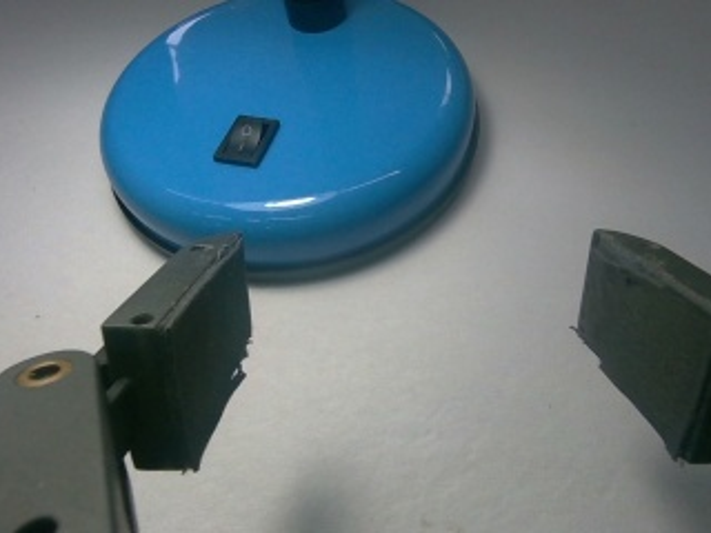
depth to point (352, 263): 15.9 cm
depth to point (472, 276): 15.3 cm
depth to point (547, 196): 16.8 cm
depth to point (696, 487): 11.4 cm
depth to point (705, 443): 6.9 cm
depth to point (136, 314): 7.0 cm
